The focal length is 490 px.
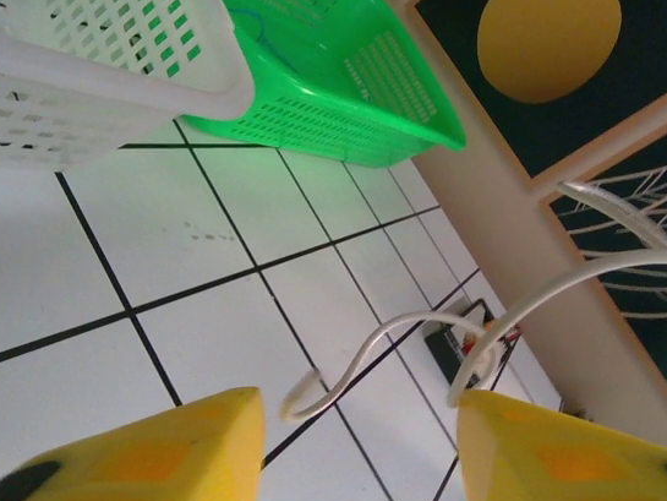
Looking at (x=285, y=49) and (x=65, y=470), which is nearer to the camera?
(x=65, y=470)

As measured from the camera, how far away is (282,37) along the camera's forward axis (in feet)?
1.767

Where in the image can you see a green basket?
(328,88)

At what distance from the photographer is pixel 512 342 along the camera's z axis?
1.915 ft

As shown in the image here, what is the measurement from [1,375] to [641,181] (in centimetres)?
67.4

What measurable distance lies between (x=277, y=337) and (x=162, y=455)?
0.239 metres

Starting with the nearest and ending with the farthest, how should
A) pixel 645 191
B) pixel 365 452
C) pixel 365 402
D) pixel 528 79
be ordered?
pixel 365 452 → pixel 365 402 → pixel 645 191 → pixel 528 79

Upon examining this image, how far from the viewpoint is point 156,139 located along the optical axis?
1.048ft

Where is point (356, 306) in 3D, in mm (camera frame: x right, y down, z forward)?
(19, 45, 391)

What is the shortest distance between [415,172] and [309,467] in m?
0.463

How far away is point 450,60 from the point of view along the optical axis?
688mm

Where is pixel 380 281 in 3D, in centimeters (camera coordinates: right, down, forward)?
(4.3, 2.8, 44.0)

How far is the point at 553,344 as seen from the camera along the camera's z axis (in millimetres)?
681

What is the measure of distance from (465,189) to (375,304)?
14.21 inches

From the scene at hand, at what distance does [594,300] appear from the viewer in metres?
0.647

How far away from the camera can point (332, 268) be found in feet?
1.292

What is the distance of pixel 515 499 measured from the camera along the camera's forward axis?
0.200 feet

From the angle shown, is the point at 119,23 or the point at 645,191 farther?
the point at 645,191
